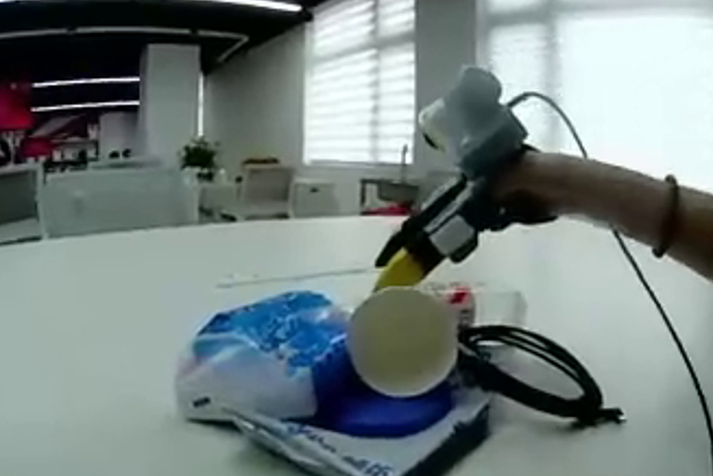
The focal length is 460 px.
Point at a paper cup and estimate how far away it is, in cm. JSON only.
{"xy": [404, 332], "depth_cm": 29.6}
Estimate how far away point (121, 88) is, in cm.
535.9
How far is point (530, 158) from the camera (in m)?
0.329
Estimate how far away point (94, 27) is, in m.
4.230
